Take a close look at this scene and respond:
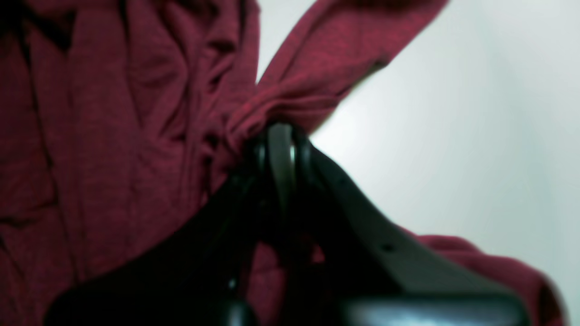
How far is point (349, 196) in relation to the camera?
0.076 m

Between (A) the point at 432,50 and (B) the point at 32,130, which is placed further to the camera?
(A) the point at 432,50

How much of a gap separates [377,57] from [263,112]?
2.68 inches

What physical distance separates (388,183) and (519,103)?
0.101 m

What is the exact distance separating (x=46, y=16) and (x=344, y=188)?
15.2 centimetres

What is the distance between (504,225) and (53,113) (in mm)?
210

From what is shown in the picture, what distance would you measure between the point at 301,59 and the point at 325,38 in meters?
0.020

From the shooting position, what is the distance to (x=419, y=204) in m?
0.113

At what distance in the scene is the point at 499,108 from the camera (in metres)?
0.137

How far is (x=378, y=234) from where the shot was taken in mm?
61

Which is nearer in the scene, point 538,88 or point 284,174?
point 284,174

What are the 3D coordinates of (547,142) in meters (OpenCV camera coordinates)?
(0.143, -0.011, 0.136)

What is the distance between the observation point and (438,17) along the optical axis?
14.9 cm

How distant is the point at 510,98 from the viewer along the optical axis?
5.54 inches

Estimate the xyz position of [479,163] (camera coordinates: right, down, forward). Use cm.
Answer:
(9.5, 0.0, 12.5)

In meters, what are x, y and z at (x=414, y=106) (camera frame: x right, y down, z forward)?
(0.063, -0.029, 0.127)

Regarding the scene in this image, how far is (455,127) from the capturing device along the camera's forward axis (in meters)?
0.128

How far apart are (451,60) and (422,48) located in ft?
0.060

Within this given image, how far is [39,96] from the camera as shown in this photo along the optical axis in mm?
105

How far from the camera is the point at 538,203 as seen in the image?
12.4 cm

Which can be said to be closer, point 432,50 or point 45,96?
point 45,96
